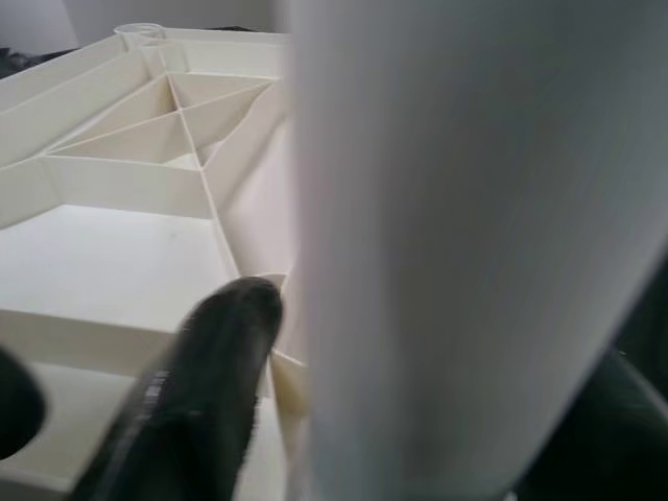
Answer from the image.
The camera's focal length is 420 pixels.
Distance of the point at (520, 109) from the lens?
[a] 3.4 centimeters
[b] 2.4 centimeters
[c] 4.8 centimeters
c
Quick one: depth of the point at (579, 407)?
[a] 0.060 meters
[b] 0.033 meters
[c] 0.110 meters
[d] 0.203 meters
a
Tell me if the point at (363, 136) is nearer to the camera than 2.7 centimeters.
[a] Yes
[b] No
b
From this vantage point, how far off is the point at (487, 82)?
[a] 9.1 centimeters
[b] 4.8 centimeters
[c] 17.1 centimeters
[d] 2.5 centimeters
b
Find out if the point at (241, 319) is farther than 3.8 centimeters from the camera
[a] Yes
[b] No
a
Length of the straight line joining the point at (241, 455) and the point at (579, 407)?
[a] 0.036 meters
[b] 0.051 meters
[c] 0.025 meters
b
